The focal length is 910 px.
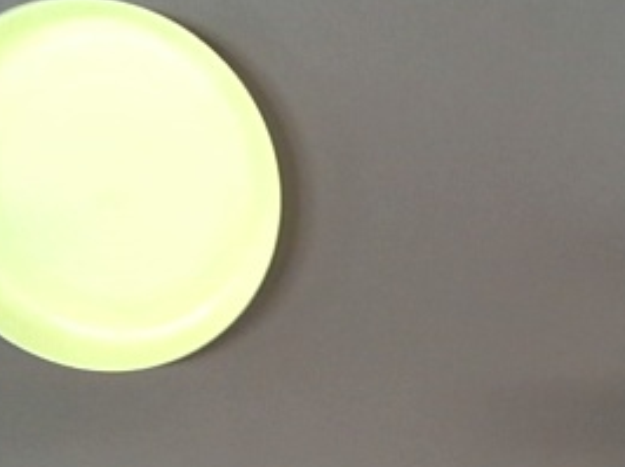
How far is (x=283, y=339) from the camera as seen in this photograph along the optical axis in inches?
19.13

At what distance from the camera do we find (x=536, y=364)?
1.545ft

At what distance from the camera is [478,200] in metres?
0.46

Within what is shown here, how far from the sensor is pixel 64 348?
0.49m

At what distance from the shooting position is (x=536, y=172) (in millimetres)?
454

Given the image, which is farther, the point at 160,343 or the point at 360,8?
the point at 160,343

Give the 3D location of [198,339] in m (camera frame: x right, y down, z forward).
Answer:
(-0.059, 0.056, 0.479)

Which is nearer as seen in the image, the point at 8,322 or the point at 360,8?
the point at 360,8

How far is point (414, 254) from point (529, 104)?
0.10 meters

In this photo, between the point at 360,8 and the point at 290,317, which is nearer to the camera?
the point at 360,8

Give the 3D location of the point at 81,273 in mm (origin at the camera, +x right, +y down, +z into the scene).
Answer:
(-121, 22, 489)

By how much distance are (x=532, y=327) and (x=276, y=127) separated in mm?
167

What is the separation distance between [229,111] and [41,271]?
13.3 cm

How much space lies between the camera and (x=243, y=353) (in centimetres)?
49.0

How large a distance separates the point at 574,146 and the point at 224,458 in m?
0.25

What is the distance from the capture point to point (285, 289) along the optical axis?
481 millimetres

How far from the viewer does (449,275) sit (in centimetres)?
46.9

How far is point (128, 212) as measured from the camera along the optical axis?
1.577 ft

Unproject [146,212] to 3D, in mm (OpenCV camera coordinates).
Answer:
(-84, -10, 480)

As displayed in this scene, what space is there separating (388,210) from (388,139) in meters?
0.04

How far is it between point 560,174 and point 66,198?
0.828 feet
